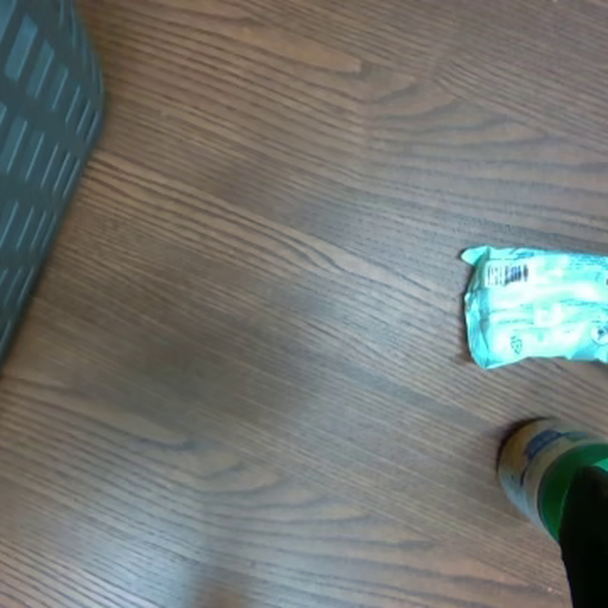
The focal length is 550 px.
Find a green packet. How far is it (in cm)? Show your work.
Location: (571, 306)
Endpoints: (565, 358), (571, 253)
Span in the image = sqrt((571 - 565)^2 + (358 - 253)^2) = 105 px
Physical span: about 6.6 cm
Depth = focal length * physical span / span in the image = 550 * 6.6 / 105 = 34.6 cm
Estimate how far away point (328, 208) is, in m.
0.375
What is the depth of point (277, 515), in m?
0.385
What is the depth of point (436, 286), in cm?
37.2
